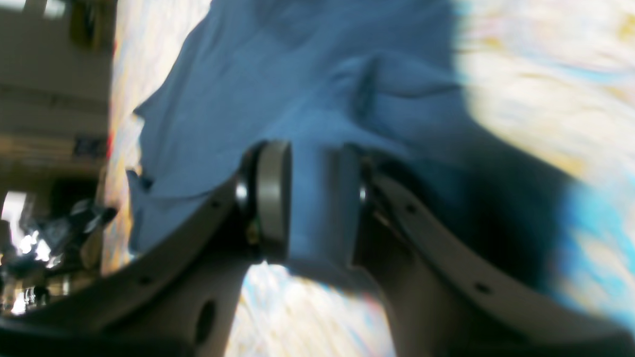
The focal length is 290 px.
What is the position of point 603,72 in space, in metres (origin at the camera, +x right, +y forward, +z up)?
(0.111, 0.114, 0.041)

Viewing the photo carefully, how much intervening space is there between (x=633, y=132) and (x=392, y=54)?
0.110 metres

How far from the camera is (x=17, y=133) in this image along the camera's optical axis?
7.242 feet

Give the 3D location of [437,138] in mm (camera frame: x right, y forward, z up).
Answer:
(61, 148, 20)

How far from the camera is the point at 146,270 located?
0.059 m

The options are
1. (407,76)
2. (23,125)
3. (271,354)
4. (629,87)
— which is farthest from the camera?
(23,125)

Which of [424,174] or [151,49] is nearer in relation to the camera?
[424,174]

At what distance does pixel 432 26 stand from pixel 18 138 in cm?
319.0

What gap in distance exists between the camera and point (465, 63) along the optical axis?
151mm

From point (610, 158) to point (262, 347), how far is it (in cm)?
27.2

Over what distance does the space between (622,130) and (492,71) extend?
0.055m

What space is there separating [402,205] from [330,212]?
109mm

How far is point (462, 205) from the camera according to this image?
146 mm

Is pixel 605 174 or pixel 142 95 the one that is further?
pixel 142 95

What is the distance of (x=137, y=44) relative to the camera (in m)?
0.656

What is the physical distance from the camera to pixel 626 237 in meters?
0.107

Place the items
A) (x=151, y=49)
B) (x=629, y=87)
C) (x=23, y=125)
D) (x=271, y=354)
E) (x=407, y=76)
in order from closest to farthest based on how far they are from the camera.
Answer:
(x=629, y=87)
(x=407, y=76)
(x=271, y=354)
(x=151, y=49)
(x=23, y=125)

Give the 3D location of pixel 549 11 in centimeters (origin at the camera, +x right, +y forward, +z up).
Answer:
(10.1, 12.8, 7.3)

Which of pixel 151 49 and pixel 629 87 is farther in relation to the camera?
pixel 151 49

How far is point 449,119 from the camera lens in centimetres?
15.4

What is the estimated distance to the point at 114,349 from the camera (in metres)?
0.038

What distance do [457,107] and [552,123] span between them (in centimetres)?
4.1

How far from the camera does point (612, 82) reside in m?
0.112
